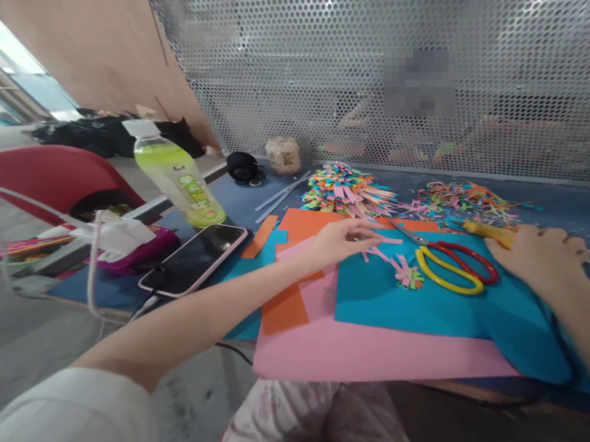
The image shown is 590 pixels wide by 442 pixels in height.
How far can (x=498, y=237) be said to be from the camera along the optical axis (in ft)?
0.922

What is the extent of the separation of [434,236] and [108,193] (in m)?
1.310

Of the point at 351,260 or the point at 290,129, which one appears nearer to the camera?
the point at 351,260

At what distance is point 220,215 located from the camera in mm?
390

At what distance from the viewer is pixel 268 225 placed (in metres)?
0.380

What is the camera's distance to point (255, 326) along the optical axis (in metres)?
0.231

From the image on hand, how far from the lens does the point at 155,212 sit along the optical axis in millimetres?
513

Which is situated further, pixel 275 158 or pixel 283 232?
pixel 275 158

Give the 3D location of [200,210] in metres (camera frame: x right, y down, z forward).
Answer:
(-0.158, -0.024, 0.359)

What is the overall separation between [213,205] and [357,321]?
32.4 cm

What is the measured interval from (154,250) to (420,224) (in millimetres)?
461

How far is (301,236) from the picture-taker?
0.343 meters

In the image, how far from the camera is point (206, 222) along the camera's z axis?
382 mm

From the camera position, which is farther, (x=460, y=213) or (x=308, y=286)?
(x=460, y=213)

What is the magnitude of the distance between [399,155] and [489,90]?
0.429 meters

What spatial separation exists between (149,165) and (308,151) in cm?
46.0

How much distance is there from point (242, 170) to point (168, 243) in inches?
11.11

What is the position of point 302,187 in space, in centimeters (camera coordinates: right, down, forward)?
(2.3, -11.5, 50.1)

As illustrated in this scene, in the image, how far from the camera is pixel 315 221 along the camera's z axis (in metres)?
0.370

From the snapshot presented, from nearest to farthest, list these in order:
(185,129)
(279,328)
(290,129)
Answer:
(279,328) < (290,129) < (185,129)

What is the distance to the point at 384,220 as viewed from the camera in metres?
0.359

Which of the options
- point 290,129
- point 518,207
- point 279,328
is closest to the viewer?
point 279,328

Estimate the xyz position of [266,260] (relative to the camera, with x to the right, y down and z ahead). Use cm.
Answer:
(-4.2, 8.1, 30.9)
